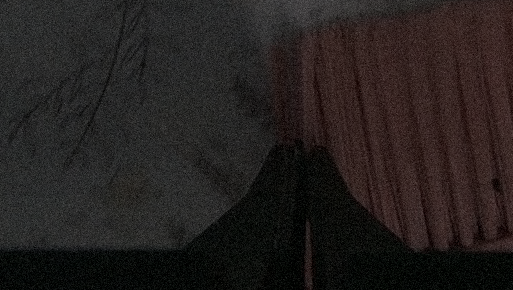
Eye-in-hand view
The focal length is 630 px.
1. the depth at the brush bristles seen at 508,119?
15.3 cm
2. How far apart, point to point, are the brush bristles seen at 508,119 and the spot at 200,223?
8.1 cm
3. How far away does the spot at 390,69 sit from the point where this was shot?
14.8 cm
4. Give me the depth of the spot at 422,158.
15.3 cm
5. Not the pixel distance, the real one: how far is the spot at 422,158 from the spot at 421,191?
0.9 cm
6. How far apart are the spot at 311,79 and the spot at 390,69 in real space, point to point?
2.0 cm
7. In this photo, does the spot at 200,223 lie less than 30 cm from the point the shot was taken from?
yep
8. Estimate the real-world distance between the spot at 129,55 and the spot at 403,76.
6.5 cm
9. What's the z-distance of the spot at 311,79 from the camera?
14.8 cm
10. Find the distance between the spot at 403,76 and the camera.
15.0 cm
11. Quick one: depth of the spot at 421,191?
15.6 cm
